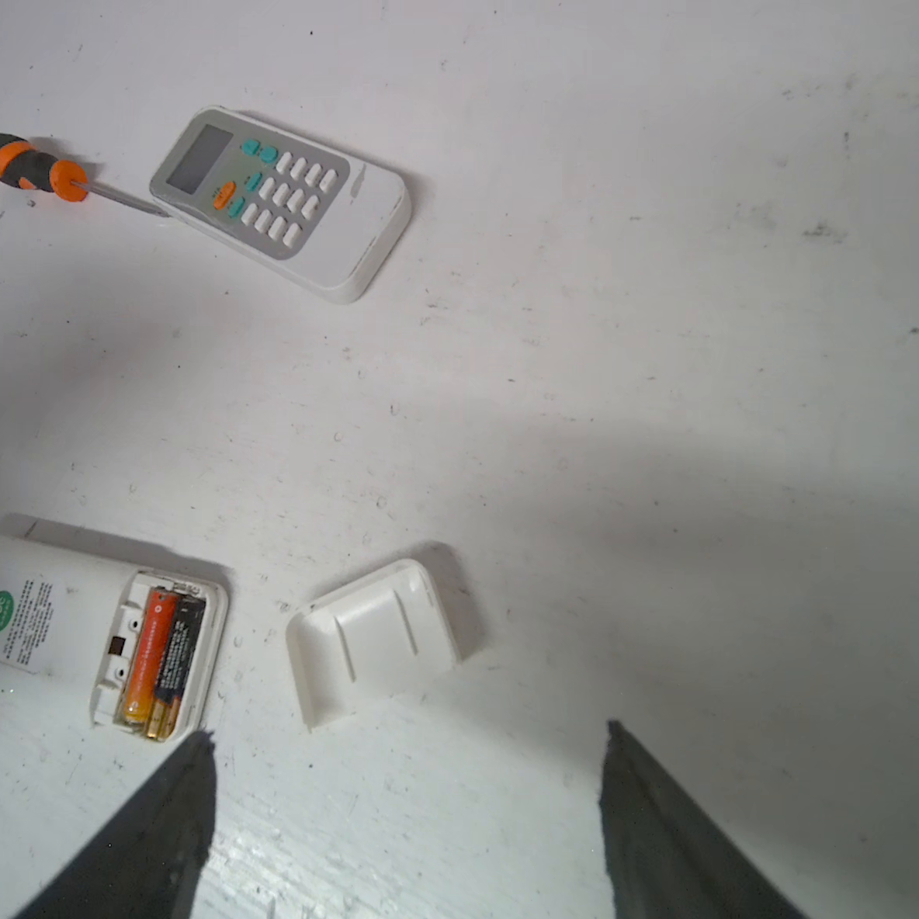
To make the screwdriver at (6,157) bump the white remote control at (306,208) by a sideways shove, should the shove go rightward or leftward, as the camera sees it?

Rightward

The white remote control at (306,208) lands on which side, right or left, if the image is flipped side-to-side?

Right

